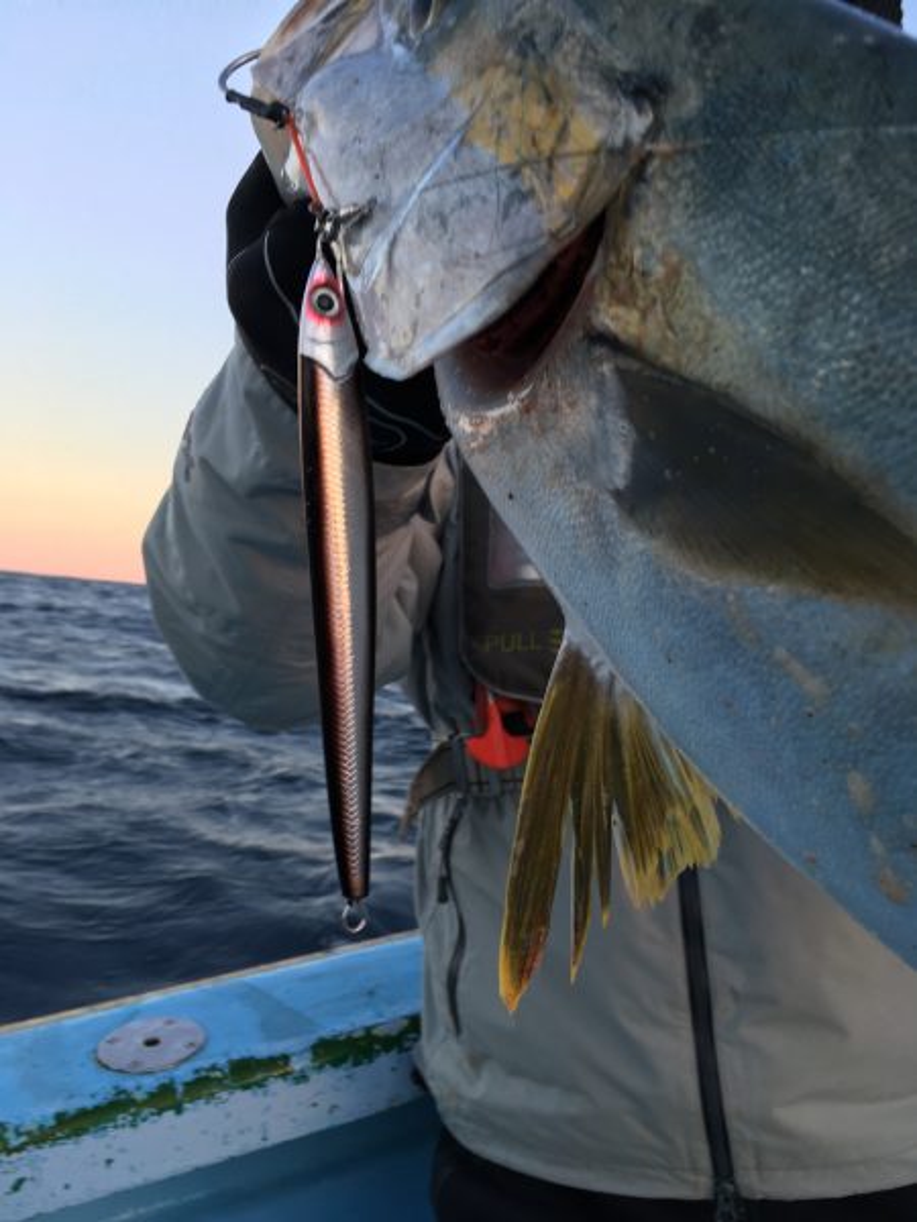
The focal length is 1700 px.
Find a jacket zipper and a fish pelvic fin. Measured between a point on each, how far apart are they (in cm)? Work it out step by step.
Jacket zipper: at (708, 1053), depth ≈ 100.8 cm
Fish pelvic fin: at (598, 809), depth ≈ 75.4 cm
Difference in the image plane ≈ 19.4 cm
Depth difference = 100.8 − 75.4 = 25.4 cm
Total distance = √(difference in the image plane² + depth difference²) = √(19.4² + 25.4²) = 32.0 cm
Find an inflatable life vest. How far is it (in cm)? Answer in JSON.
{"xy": [500, 630], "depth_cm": 113.3}
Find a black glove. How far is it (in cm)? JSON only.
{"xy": [276, 316], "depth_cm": 87.4}
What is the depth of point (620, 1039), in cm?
102.3
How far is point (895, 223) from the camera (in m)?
0.635
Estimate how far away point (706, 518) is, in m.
0.668
